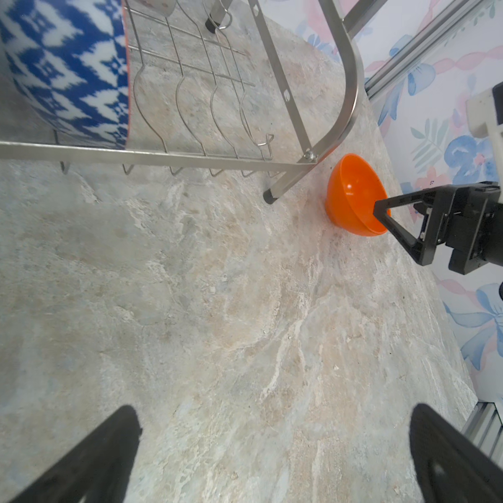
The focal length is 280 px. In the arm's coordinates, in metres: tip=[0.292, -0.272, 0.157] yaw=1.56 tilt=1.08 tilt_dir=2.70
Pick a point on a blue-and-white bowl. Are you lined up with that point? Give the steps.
Blue-and-white bowl: at (61, 37)
Going straight down, the gripper lands at: (148, 410)
Gap right in the picture ≈ -0.093 m
Gap up in the picture ≈ 0.123 m
Picture right, in the arm's axes = (cos(yaw), sin(yaw)) = (cos(1.56), sin(1.56)) = (0.011, 1.000)
Picture up, in the arm's axes = (-sin(yaw), cos(yaw)) = (-1.000, 0.011)
Move = gap right × picture right + gap up × picture up = -0.093 × (0.011, 1.000) + 0.123 × (-1.000, 0.011) = (-0.124, -0.092) m
New position = tip + move = (0.292, -0.272) + (-0.124, -0.092) = (0.168, -0.364) m
Length of the move = √((-0.124)² + (-0.092)²) = 0.154 m
Lined up (within 0.02 m)? 0.154 ≥ 0.02, so no
